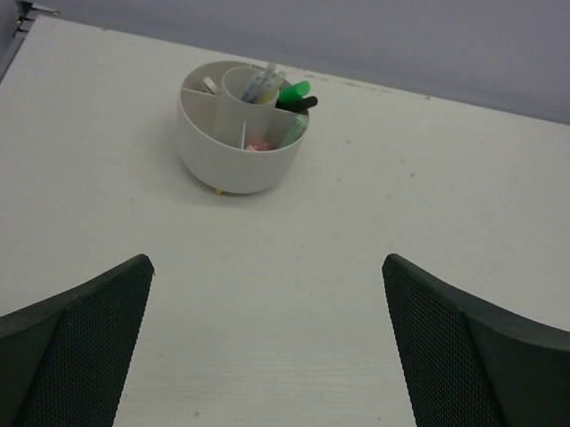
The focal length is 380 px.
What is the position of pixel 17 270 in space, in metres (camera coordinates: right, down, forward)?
(-0.251, 0.053, 0.355)

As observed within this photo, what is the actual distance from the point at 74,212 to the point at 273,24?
438 mm

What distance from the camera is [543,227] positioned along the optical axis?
598 mm

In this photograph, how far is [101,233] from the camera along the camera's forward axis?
1.305 ft

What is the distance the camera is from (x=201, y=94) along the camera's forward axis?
0.421 m

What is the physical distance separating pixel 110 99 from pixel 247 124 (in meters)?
0.217

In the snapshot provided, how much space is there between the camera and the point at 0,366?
0.070 meters

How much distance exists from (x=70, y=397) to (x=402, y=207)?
1.634 ft

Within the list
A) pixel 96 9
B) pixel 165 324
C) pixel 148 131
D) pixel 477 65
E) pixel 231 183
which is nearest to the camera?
pixel 165 324

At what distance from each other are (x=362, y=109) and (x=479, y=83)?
0.952ft

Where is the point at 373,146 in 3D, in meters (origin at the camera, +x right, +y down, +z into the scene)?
(0.137, -0.103, 0.593)

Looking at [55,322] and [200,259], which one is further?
[200,259]

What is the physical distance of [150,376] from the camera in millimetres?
336

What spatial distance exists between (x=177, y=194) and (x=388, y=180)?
300mm

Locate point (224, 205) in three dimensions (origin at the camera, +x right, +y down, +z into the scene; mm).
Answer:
(-72, -9, 458)

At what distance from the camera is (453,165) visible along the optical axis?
0.621 metres

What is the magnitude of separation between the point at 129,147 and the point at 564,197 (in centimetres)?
70.1

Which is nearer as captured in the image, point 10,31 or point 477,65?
point 10,31

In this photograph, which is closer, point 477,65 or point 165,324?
point 165,324

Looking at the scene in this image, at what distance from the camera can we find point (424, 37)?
0.664m

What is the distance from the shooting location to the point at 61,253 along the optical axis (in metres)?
0.375

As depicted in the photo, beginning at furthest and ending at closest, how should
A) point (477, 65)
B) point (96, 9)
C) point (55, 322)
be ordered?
1. point (477, 65)
2. point (96, 9)
3. point (55, 322)

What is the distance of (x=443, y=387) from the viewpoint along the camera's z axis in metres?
0.096
